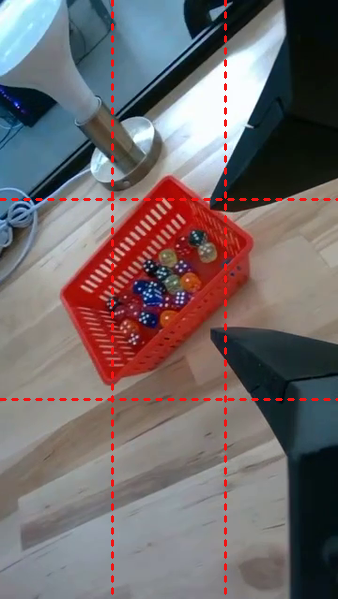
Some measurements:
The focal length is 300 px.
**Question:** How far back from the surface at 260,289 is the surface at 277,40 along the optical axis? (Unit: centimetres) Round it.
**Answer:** 8 cm behind.

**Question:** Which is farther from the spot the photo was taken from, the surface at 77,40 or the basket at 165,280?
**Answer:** My answer is the surface at 77,40.

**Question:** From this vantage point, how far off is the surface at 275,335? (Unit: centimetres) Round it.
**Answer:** Roughly 9 cm.

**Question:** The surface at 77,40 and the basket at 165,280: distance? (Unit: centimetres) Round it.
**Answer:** About 310 cm apart.

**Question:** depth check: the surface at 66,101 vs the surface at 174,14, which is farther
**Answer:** The surface at 174,14 is deeper.

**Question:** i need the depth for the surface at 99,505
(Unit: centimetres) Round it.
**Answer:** 26 cm or so.

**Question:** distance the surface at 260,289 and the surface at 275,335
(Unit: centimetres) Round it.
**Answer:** approx 17 cm

